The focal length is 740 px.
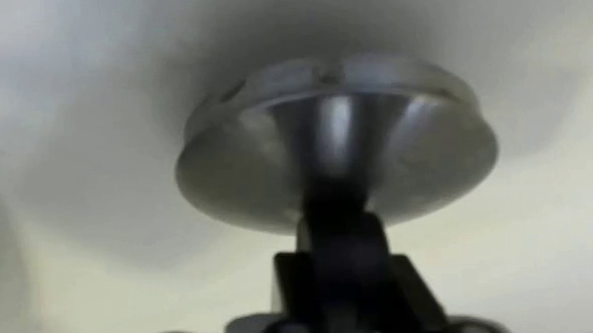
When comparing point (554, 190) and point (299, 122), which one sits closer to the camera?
point (299, 122)

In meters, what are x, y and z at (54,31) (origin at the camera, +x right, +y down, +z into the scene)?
(-0.051, -0.028, 0.152)

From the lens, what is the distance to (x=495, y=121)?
0.673 ft

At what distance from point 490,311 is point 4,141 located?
194 mm

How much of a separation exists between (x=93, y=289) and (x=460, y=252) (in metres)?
0.122

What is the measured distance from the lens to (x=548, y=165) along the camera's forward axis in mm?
226

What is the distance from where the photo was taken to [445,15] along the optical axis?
0.172 m

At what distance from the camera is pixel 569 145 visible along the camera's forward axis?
22.0 centimetres

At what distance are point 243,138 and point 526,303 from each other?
0.594ft

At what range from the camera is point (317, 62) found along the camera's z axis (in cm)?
14.5

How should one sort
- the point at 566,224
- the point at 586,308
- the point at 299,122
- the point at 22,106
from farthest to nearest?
1. the point at 586,308
2. the point at 566,224
3. the point at 22,106
4. the point at 299,122

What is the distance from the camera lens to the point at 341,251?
6.15 inches

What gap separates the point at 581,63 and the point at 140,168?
0.370ft

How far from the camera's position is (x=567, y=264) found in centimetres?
27.3

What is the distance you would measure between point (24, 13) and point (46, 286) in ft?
0.352

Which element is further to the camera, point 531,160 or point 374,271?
point 531,160

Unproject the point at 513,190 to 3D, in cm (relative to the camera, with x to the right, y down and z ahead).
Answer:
(6.4, 0.8, 23.2)

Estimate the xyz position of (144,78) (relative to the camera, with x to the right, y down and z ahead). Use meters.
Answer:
(-0.035, -0.020, 0.167)

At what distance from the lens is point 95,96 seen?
6.62 inches

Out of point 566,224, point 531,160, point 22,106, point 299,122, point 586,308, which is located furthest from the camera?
point 586,308

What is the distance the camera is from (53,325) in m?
0.243

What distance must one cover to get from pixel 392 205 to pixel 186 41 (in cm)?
5.9

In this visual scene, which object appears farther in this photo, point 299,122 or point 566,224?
point 566,224
